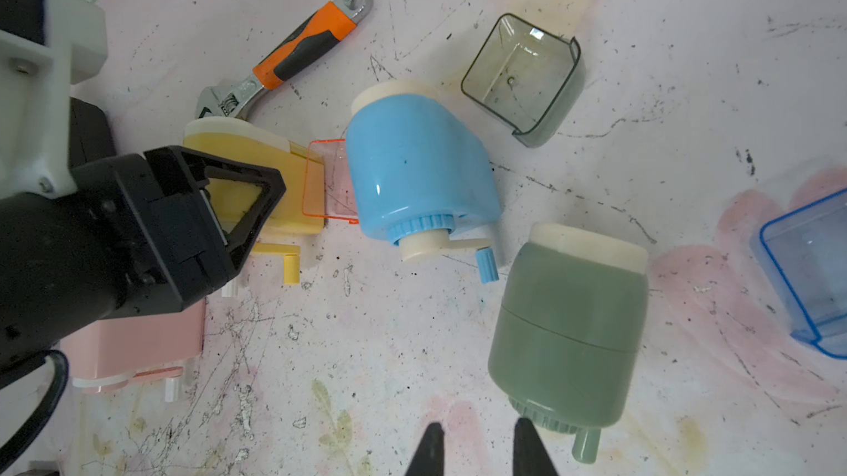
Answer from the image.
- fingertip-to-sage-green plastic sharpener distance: 5.6 centimetres
